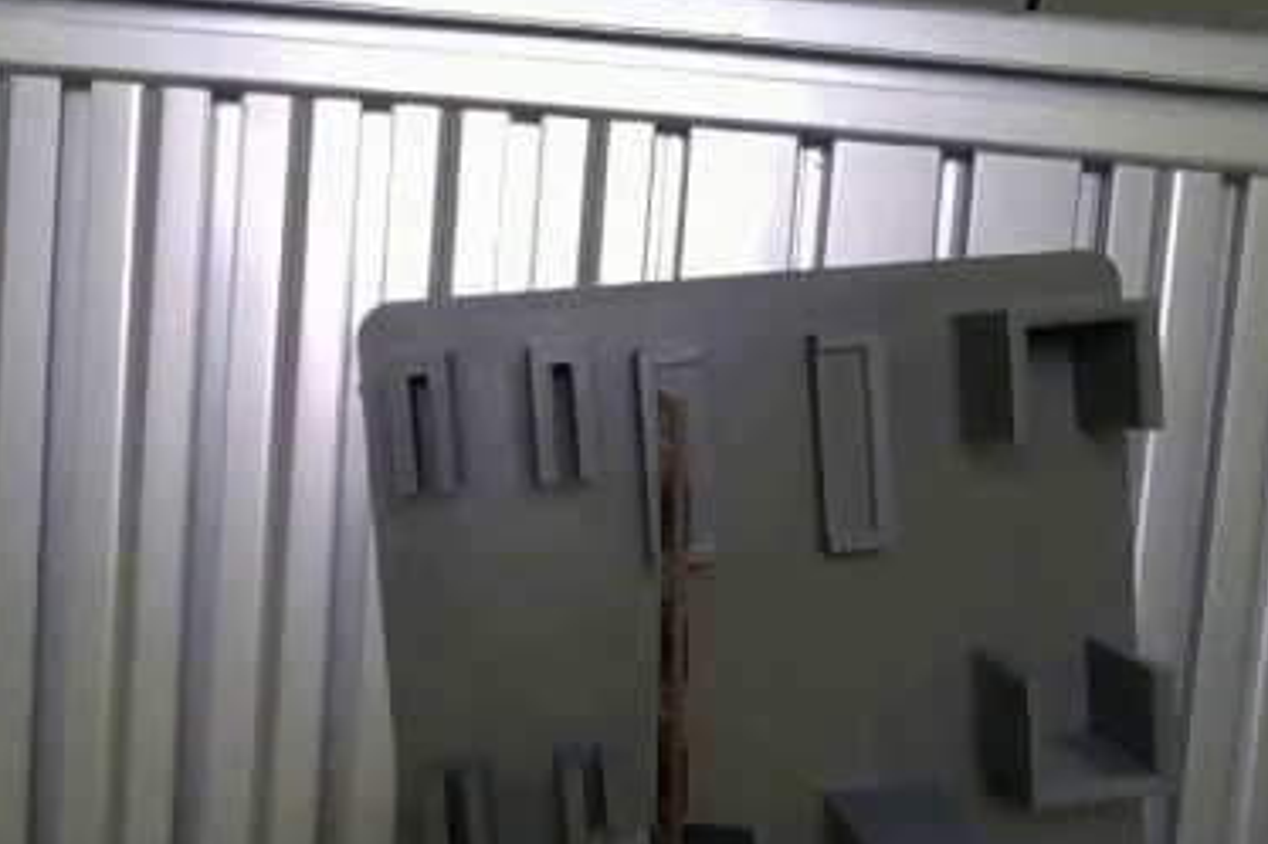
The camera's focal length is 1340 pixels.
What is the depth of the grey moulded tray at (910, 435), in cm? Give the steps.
Actual size ≈ 20.4 cm
Opposite edges: (389, 630), (1131, 598)
Size in pixels = √((1131 - 389)² + (630 - 598)²) = 743 px
Distance from the camera = focal length × actual size / size in pixels = 1340 × 20.4 / 743 = 36.8 cm
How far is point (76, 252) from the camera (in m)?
0.36
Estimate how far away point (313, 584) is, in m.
0.36
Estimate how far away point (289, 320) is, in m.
0.36
